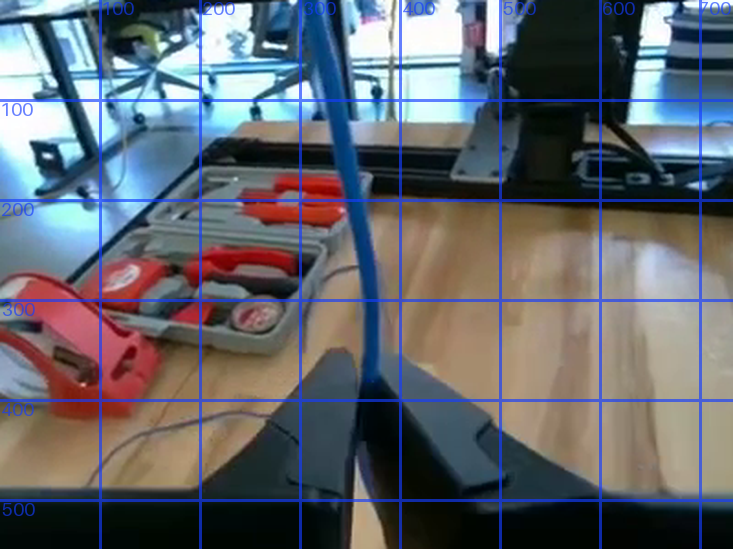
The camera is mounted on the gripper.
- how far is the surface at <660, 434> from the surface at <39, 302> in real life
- 0.4 m
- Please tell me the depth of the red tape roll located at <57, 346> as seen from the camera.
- 0.4 m
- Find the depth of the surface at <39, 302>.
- 0.4 m
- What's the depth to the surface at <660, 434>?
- 0.4 m
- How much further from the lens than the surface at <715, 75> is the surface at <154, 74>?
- 0.6 m
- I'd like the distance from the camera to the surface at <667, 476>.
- 0.3 m
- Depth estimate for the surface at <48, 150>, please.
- 3.0 m
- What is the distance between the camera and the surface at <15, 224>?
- 2.5 m
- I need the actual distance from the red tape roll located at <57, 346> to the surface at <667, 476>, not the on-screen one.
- 0.4 m
